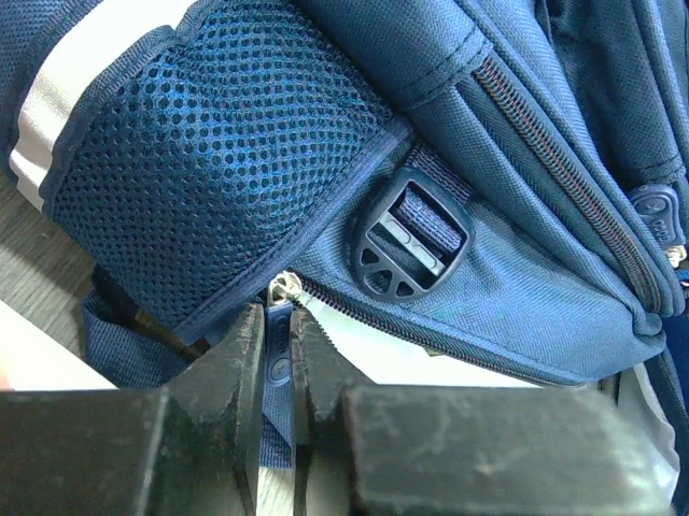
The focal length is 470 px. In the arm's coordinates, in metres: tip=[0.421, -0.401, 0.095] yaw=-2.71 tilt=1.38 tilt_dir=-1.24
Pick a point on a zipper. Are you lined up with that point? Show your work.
Zipper: at (613, 230)
Going straight down, the gripper lands at: (274, 316)
Gap right in the picture ~ 0.091 m
Gap up in the picture ~ 0.024 m
Picture right, in the arm's axes = (cos(yaw), sin(yaw)) = (cos(-2.71), sin(-2.71)) = (-0.908, -0.418)
Picture up, in the arm's axes = (-sin(yaw), cos(yaw)) = (0.418, -0.908)
Move = gap right * picture right + gap up * picture up = 0.091 * (-0.908, -0.418) + 0.024 * (0.418, -0.908) = (-0.073, -0.060) m
Target = tip + move = (0.421, -0.401) + (-0.073, -0.060) = (0.348, -0.461) m
Length of the move = sqrt((-0.073)**2 + (-0.060)**2) = 0.094 m
Lined up (within 0.02 m)? 0.094 >= 0.02, so no
